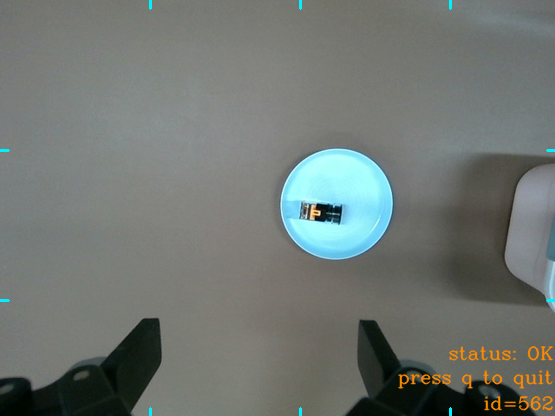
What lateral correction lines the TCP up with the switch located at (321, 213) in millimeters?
right by 76
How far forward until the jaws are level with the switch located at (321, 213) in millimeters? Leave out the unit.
381
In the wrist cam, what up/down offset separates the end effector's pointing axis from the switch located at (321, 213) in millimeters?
up by 27
